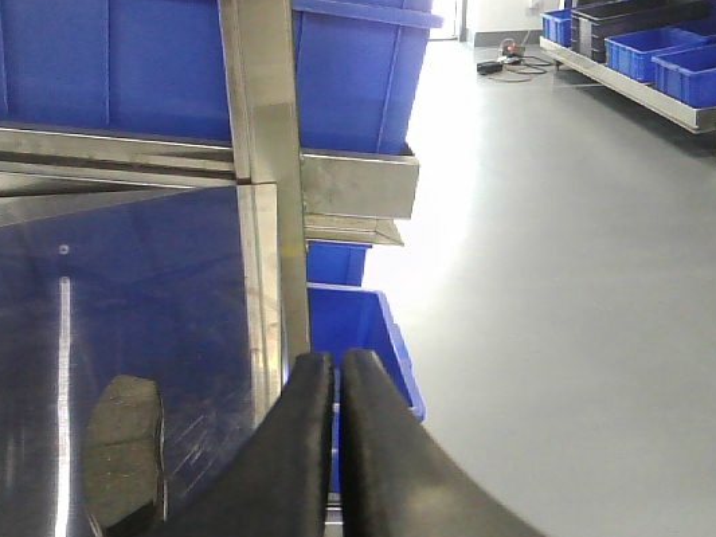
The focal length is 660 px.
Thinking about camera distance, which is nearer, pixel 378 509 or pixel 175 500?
pixel 378 509

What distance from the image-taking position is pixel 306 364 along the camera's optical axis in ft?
0.381

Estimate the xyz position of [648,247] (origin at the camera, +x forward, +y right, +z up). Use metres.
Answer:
(2.476, 1.060, 0.078)

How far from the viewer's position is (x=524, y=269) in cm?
234.5

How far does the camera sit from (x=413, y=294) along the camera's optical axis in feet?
7.243

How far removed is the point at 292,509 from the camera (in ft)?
0.233

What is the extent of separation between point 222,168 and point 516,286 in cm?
170.6

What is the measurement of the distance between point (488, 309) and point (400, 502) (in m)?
2.087

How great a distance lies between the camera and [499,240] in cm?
254.5

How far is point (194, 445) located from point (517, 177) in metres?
2.924

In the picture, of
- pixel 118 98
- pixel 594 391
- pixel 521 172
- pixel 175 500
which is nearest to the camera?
pixel 175 500

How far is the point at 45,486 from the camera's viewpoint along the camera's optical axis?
308 mm

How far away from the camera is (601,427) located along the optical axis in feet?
5.422

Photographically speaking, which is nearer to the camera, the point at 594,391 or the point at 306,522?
the point at 306,522

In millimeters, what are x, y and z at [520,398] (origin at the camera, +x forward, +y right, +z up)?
(1748, 418, -334)

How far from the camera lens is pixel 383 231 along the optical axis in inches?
30.47

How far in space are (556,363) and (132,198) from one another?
4.962 feet

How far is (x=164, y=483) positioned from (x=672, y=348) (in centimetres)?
189.4

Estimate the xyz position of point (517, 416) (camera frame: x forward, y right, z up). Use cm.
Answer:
(168.8, 39.6, -36.8)

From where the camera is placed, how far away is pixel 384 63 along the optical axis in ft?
2.292

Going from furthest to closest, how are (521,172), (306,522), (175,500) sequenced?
(521,172), (175,500), (306,522)

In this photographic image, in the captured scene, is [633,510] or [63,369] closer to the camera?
[63,369]

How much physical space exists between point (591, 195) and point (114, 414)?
9.323ft
